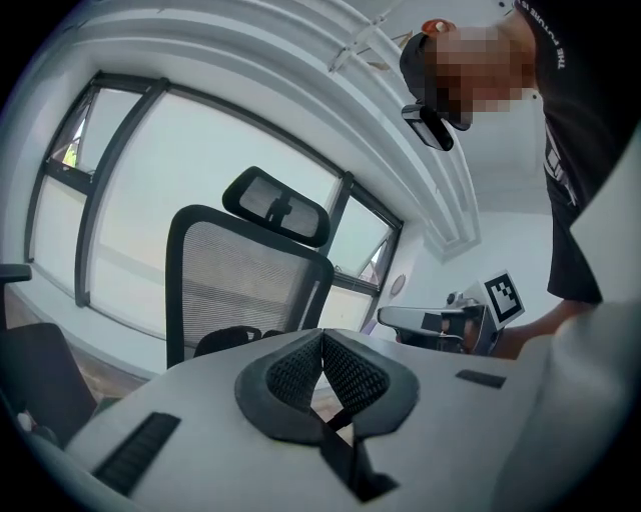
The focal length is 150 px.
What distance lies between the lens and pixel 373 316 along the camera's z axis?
1.593m

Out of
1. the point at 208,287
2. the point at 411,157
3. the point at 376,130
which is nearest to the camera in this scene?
the point at 208,287

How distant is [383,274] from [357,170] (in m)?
1.126

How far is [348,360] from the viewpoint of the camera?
78 millimetres

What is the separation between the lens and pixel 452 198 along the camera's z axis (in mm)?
1180

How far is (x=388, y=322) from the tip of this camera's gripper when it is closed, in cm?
10.5

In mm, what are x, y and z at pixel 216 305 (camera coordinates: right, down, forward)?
(-262, 126, 326)

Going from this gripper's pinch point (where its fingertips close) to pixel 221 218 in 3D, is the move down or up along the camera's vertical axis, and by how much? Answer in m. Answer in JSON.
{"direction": "up", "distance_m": 0.153}

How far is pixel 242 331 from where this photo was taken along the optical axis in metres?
0.356

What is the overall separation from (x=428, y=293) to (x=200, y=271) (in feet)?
7.517

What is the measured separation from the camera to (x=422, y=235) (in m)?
1.451

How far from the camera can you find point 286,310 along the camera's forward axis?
463 millimetres

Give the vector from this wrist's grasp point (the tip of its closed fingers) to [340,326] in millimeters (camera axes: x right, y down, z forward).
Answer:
(185, 674, 1339)

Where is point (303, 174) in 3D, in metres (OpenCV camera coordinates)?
(-0.135, -0.643, 1.107)

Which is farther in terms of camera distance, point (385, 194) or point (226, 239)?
point (385, 194)

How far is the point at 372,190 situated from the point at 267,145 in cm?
99.0

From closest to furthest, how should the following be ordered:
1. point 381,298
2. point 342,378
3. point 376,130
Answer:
point 342,378, point 376,130, point 381,298

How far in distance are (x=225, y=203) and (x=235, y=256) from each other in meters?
0.146

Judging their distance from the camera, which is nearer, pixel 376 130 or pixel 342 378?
pixel 342 378

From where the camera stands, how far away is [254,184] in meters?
0.396

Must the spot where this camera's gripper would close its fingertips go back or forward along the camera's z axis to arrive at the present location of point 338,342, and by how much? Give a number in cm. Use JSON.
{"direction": "back", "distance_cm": 2.2}

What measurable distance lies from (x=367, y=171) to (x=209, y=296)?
1.286 metres

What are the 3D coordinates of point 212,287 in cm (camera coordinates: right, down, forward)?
(-27.2, 8.1, 32.8)

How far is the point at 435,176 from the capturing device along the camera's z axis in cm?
104.9

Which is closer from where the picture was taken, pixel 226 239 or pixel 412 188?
pixel 226 239

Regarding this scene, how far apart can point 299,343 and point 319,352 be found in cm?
2.4

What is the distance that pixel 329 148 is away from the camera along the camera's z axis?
993 mm
